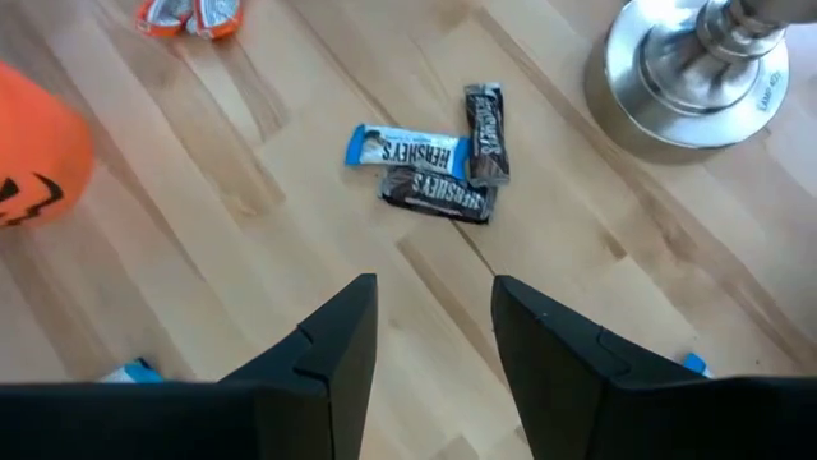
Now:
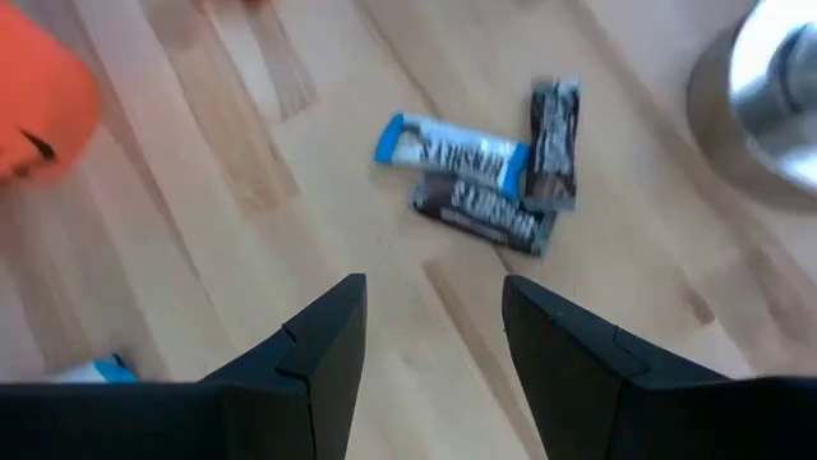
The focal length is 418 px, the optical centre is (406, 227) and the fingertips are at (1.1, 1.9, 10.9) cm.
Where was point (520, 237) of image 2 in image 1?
[471, 210]
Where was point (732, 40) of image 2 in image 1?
[605, 42]
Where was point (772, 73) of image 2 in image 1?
[636, 64]
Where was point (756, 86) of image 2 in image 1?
[627, 75]
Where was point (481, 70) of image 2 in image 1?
[423, 82]
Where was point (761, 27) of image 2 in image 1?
[624, 31]
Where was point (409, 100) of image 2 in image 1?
[367, 113]
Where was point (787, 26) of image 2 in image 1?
[641, 28]
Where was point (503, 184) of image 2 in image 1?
[452, 170]
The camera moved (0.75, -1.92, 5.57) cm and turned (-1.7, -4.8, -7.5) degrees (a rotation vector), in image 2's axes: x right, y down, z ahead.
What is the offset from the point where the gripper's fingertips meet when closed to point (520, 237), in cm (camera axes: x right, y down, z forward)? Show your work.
In image 1: (471, 210)
Lens distortion: small
With the camera's turn undone = (471, 210) rotated by (1.7, 4.8, 7.5) degrees = (510, 208)
Disparity in y = 208 - 237 = -29 px
Pixels from centre = 208 - 227 = -19 px
Depth = (focal length × move down - pixels from centre × move ahead) / disparity = (418 × (-1.92) - (-19) × 5.57) / (-29) = (-802.56 - (-105.83)) / (-29) = -696.73 / (-29) = 24.0 cm
Right of the camera = (x - centre x) × depth / focal length = (520 - 406) × 24.0 / 418 = 6.5 cm
Down from the camera = (y - centre y) × depth / focal length = (237 - 227) × 24.0 / 418 = 0.6 cm
Offset = (right, down, depth) - fingertips = (6.5, 0.6, 24.0) - (1.1, 1.9, 10.9) = (5.4, -1.3, 13.1) cm
Between the fingers? no
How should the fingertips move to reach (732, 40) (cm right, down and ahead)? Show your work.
In image 1: (605, 42)
Lens distortion: small
With the camera's turn undone = (605, 42) rotated by (1.7, 4.8, 7.5) degrees = (678, 49)
Disparity in x = 678 - 732 = -54 px
Pixels from centre = 678 - 406 = 272 px
Depth = (focal length × move right - pixels from centre × move ahead) / disparity = (418 × 0.75 - 272 × 5.57) / (-54) = (313.5 - 1515.04) / (-54) = -1201.54 / (-54) = 22.3 cm
Right of the camera ≈ 17.7 cm
Down from the camera ≈ -10.2 cm
Offset = (right, down, depth) - fingertips = (17.7, -10.2, 22.3) - (1.1, 1.9, 10.9) = (16.6, -12.1, 11.4) cm
Between the fingers? no
